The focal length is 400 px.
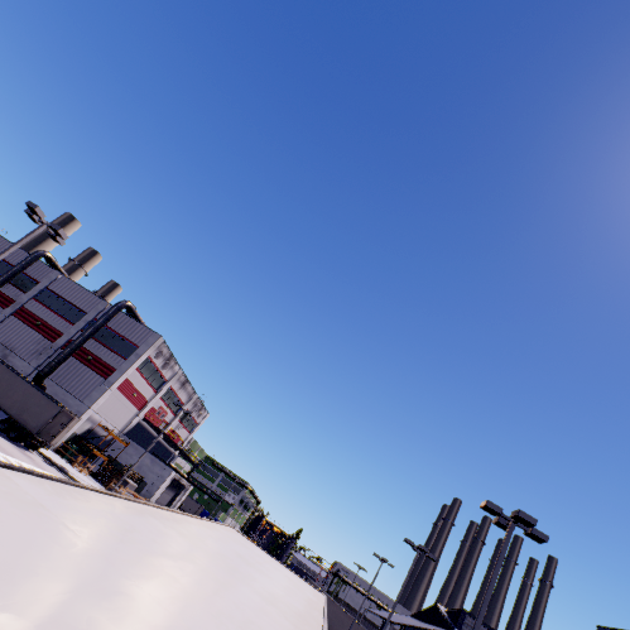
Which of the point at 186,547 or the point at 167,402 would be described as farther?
the point at 167,402

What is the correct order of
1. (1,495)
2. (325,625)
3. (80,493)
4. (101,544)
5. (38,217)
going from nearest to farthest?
(1,495), (101,544), (80,493), (325,625), (38,217)

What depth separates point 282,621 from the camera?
383cm

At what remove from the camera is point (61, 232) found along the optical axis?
20.0 meters

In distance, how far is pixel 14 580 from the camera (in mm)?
1616

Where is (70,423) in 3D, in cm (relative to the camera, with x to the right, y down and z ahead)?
(-1972, 901, 3294)

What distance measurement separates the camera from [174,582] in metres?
2.87

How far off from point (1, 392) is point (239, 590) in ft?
127

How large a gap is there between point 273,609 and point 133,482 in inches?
1624

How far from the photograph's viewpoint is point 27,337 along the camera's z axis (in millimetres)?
45440

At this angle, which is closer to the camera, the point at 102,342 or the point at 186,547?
the point at 186,547

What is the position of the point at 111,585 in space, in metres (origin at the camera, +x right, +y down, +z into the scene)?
(-1.10, 1.48, 2.15)

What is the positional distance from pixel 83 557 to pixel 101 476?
50.1m

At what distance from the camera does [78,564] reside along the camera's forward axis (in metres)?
2.13

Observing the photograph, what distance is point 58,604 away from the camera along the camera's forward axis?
1650 millimetres

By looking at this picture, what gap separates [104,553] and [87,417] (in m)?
45.0

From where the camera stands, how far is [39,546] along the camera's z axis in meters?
2.05

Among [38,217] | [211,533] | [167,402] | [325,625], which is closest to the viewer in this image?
[325,625]

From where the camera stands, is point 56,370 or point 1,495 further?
point 56,370

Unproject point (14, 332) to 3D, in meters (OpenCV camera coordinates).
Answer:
(-32.98, 2.29, 45.79)

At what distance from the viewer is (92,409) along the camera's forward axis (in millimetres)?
41071

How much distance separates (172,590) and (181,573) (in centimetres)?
55

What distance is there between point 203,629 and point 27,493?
1.46 m
